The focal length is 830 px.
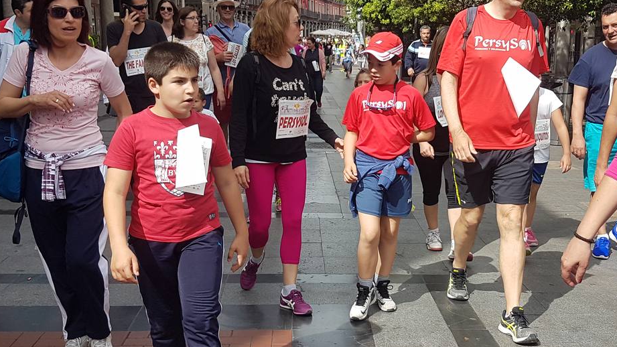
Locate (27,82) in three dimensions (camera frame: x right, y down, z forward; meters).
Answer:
(-1.28, -0.41, 3.87)

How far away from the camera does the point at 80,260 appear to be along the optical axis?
3.88m

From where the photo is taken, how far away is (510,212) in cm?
449

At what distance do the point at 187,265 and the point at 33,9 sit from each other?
4.84ft

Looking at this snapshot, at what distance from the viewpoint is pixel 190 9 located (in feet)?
26.9

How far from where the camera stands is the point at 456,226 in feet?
16.3

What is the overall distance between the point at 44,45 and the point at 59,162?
0.55 metres

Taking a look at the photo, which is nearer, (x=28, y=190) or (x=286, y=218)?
(x=28, y=190)

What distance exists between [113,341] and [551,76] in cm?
1053

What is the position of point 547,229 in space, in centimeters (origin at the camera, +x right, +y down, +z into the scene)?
(210, 49, 714)

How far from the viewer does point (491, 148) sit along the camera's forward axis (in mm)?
4527

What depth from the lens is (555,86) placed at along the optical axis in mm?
8629

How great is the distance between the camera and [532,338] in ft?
14.1

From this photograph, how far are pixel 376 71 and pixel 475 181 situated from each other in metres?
0.86

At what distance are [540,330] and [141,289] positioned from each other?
236cm

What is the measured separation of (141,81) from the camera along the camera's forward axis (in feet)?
25.3

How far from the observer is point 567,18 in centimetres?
1657

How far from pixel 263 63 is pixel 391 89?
76 cm

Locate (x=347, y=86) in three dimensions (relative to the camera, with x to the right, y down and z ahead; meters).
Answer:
(1.57, -3.46, 33.21)

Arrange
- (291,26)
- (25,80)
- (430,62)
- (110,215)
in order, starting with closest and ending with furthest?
1. (110,215)
2. (25,80)
3. (291,26)
4. (430,62)

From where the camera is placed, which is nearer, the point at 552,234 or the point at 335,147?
the point at 335,147

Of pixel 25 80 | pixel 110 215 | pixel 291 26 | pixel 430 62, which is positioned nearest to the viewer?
pixel 110 215

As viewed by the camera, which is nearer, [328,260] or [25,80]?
[25,80]
